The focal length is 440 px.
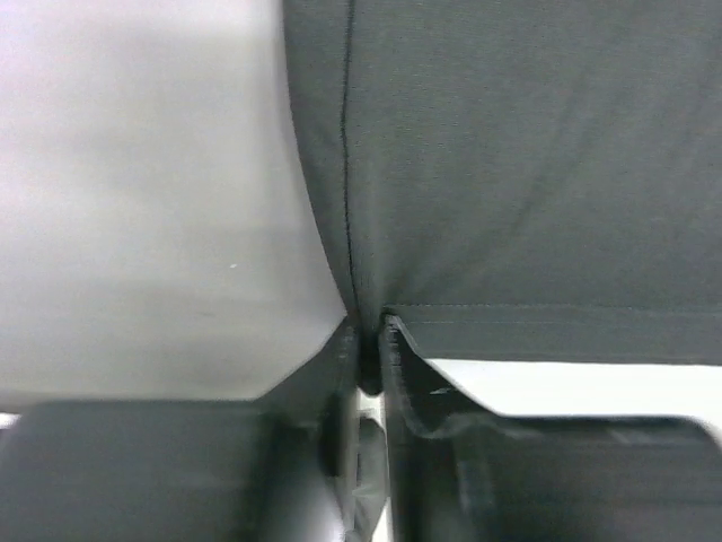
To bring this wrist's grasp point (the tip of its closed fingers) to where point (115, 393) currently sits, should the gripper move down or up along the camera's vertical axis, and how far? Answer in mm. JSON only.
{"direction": "down", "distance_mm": 27}

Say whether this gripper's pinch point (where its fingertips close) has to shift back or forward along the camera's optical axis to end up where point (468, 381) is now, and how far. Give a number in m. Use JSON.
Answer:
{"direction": "forward", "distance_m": 0.023}

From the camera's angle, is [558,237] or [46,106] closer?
[46,106]

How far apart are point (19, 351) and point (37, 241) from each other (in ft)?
0.174

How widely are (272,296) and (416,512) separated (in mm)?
89

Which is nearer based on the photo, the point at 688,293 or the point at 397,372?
the point at 397,372

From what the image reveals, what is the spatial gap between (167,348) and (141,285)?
29 millimetres

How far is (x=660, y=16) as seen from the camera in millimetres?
98

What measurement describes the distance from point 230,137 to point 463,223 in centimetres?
6.7

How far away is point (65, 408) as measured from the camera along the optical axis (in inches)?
1.37

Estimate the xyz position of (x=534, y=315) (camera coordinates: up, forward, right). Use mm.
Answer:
(-15, 153, 58)

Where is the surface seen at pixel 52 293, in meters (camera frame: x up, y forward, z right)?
(-0.007, 0.134, -0.097)

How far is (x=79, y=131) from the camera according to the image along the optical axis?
0.338ft

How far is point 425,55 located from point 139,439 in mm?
97

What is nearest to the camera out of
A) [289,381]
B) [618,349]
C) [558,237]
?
[289,381]

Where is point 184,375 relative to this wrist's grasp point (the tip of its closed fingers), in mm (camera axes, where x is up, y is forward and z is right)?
(-19, 12, -68)

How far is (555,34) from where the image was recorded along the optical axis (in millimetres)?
99

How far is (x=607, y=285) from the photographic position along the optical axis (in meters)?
0.146

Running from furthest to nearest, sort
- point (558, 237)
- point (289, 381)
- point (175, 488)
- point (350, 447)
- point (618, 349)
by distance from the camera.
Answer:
point (618, 349), point (558, 237), point (350, 447), point (289, 381), point (175, 488)

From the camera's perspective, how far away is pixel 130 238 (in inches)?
4.83

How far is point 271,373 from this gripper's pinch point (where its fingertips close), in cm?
4.3

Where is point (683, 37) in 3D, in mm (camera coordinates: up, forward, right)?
(54, 101, 73)

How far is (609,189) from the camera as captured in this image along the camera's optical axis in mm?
124

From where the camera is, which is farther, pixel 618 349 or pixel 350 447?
pixel 618 349

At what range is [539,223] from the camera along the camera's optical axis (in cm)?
12.9

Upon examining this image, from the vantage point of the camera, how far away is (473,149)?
0.375 ft

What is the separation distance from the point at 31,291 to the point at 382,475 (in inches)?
5.54
